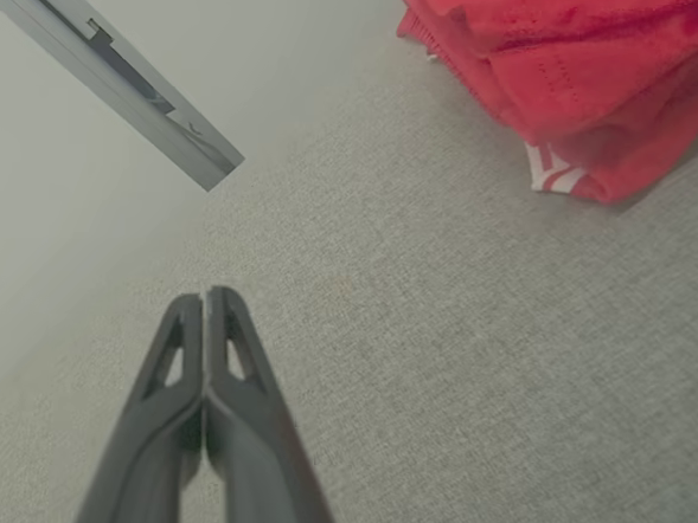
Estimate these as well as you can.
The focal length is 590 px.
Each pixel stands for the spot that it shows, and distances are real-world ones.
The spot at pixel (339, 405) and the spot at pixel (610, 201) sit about 11.6 centimeters from each other.
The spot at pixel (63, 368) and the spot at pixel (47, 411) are 4.2 centimeters apart.
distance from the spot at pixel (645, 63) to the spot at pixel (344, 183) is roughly 16.3 centimeters
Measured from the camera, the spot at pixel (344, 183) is 32.9 centimeters away.
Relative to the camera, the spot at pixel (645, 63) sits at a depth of 19.2 centimeters.
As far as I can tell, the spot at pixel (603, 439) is 18.0 centimeters from the camera.
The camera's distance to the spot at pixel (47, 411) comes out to 38.5 centimeters.
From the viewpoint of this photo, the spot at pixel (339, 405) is 23.3 centimeters away.
